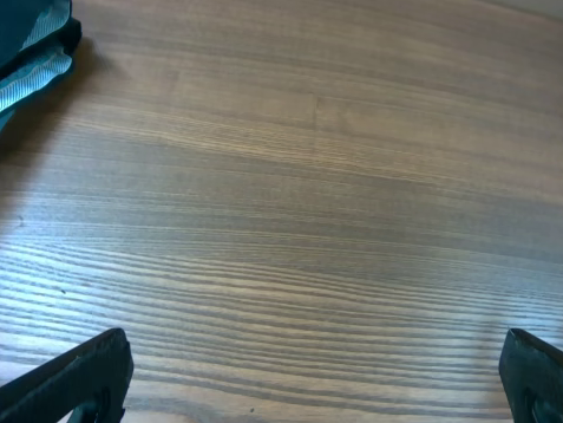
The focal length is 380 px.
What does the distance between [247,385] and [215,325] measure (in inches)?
2.24

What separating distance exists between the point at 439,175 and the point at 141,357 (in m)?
0.364

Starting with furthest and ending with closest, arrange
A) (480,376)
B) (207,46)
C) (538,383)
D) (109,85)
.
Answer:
(207,46) > (109,85) > (480,376) > (538,383)

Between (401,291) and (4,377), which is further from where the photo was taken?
(401,291)

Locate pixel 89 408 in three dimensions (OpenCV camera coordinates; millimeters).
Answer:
(-41, 43, 87)

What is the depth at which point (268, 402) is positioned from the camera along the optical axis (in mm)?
318

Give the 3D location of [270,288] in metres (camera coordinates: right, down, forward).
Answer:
(-0.009, 0.072, 0.358)

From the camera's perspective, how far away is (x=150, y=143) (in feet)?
1.334

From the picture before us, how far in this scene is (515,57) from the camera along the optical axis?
562 millimetres

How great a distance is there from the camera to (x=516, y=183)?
1.492 feet

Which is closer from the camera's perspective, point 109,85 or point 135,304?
point 135,304

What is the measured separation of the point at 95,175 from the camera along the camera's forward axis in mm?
383

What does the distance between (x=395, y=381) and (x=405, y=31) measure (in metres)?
0.473

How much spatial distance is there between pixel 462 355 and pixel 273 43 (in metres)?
0.424

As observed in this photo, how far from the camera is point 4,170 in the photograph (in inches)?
14.69

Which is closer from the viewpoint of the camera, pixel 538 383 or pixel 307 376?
pixel 538 383

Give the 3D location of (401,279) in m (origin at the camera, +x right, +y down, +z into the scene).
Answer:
(0.123, 0.069, 0.379)

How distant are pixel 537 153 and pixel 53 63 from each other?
0.577 m

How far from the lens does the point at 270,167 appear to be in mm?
414

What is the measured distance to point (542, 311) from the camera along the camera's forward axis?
386mm

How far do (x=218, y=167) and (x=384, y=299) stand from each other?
21.5cm

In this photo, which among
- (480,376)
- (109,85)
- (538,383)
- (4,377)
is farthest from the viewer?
(109,85)

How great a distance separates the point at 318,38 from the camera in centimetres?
51.0
